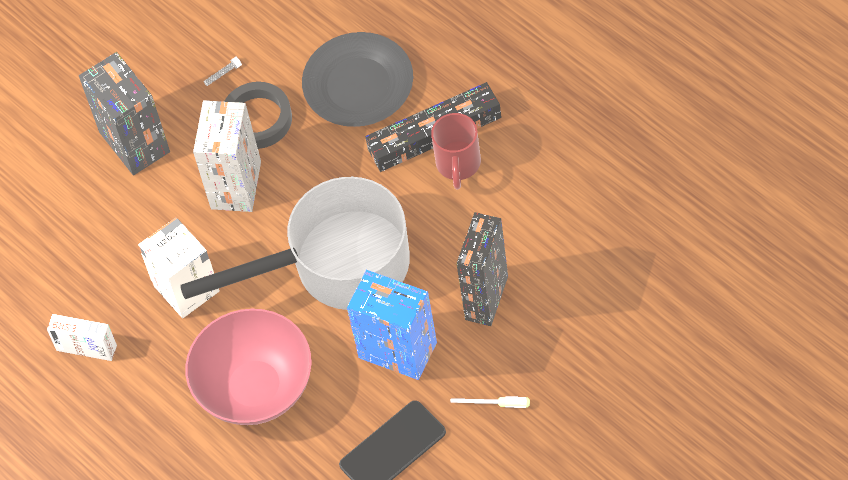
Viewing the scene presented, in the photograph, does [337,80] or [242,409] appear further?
[337,80]

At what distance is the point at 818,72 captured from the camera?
396.9 centimetres

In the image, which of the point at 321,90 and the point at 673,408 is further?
the point at 321,90

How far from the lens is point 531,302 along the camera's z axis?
3821 millimetres

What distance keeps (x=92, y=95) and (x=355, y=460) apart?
26.32 inches

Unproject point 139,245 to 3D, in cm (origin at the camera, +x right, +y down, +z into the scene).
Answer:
(-40.4, 0.8, 377.9)

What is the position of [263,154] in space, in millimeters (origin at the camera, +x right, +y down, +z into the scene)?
(-240, -128, 3981)

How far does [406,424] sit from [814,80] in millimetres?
817

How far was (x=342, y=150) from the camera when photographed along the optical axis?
397.3cm

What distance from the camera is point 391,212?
3.868 m

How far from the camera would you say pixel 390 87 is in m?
4.014

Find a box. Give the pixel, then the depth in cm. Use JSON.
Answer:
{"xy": [392, 324], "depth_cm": 364.7}

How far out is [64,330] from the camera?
3.785 meters

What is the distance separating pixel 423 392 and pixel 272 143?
0.479 m

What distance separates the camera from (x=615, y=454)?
3.693m

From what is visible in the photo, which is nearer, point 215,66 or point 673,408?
point 673,408

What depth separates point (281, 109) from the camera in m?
3.989

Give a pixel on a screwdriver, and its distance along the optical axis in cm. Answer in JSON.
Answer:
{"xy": [500, 401], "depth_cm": 373.2}

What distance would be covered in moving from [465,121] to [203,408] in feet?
1.911
